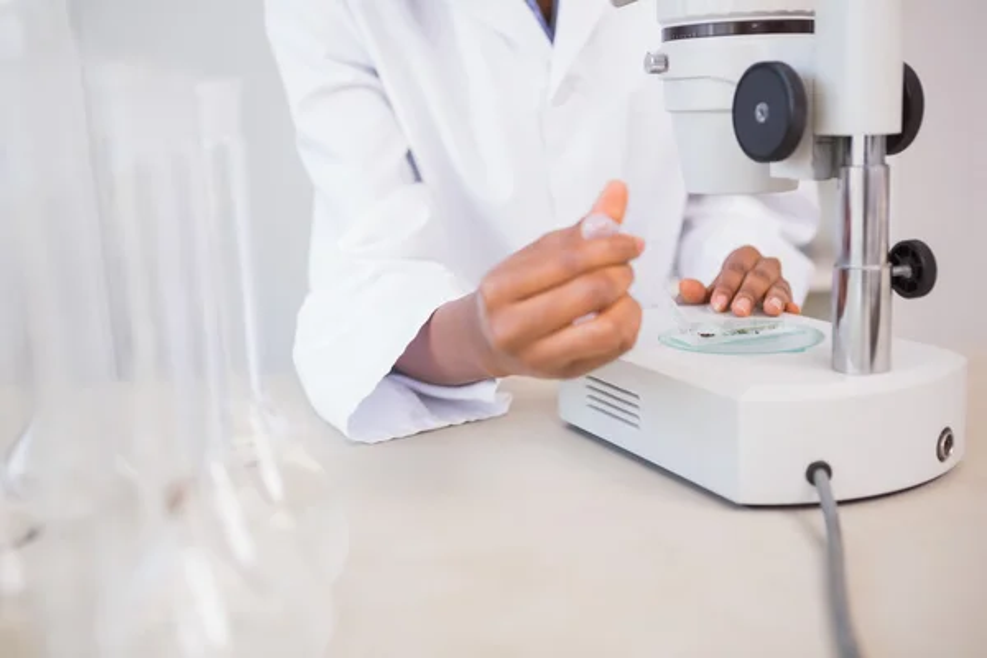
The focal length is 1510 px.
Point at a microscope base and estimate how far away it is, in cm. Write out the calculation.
Position in the image: (777, 420)
Edge pixels: (560, 407), (964, 426)
Span in the image = √((964 − 560)² + (426 − 407)²) = 404 px
Actual span ≈ 21.1 cm
Depth = focal length × actual span / span in the image = 1510 × 21.1 / 404 = 78.9 cm
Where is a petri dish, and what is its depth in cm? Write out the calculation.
Position in the image: (744, 338)
Edge pixels: (658, 338), (824, 336)
Span in the image = √((824 − 658)² + (338 − 336)²) = 166 px
Actual span ≈ 9.7 cm
Depth = focal length × actual span / span in the image = 1510 × 9.7 / 166 = 88.2 cm
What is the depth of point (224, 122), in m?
0.742
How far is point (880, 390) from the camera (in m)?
0.771
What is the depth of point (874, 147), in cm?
77.9
